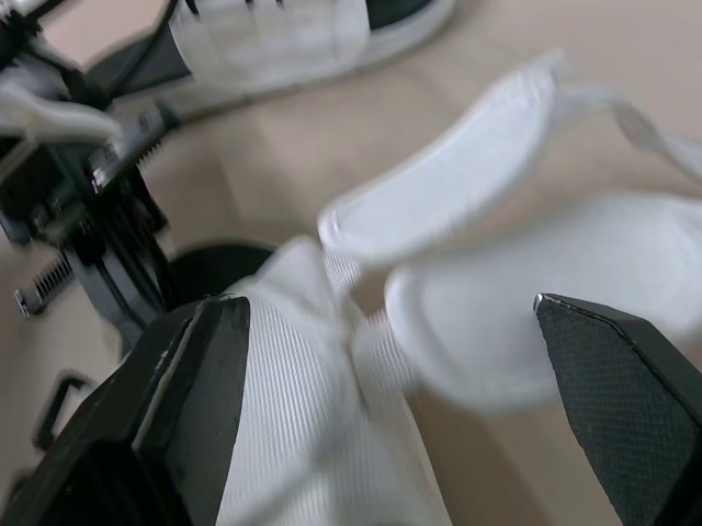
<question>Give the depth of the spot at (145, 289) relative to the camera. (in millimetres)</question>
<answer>180</answer>
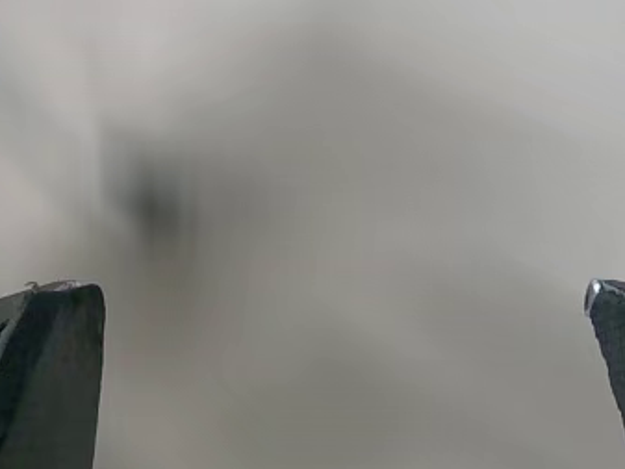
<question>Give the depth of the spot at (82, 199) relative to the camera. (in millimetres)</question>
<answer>177</answer>
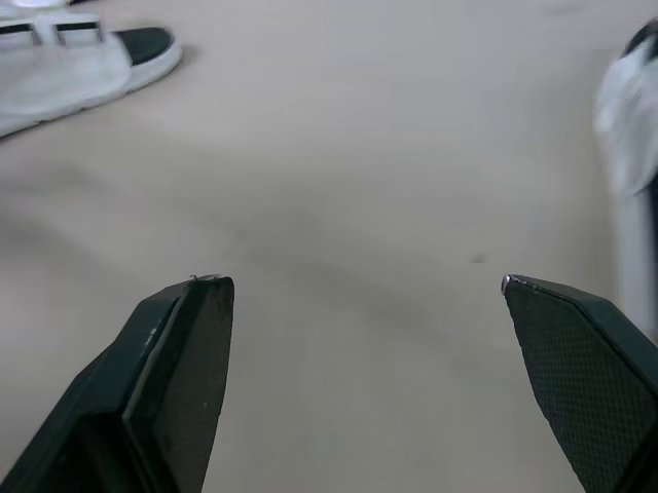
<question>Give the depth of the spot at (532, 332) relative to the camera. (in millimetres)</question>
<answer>89</answer>
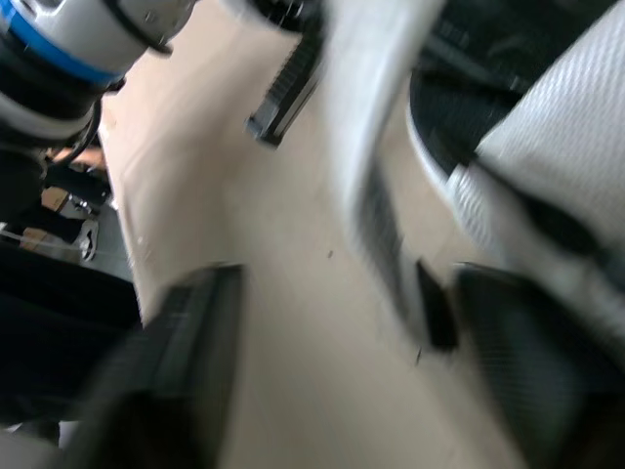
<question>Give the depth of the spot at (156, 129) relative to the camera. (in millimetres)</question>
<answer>283</answer>
